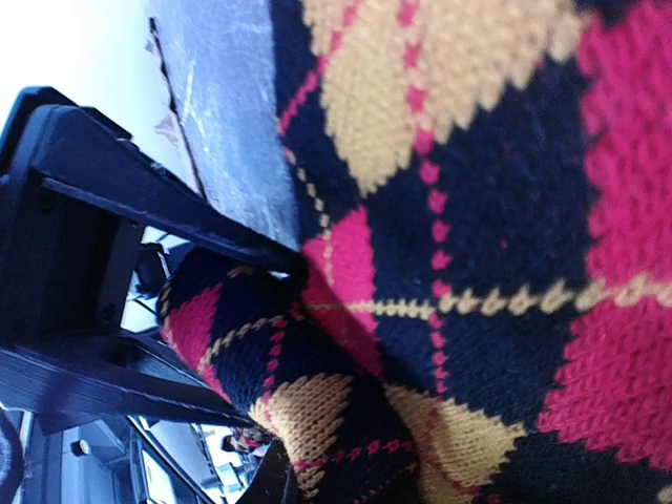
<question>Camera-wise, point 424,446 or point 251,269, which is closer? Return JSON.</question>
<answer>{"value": "point 424,446"}</answer>
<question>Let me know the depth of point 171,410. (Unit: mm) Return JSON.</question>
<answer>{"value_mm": 79}</answer>
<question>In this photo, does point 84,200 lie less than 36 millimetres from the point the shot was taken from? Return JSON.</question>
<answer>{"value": false}</answer>
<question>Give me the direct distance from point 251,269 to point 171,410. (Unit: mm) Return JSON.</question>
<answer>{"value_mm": 42}</answer>
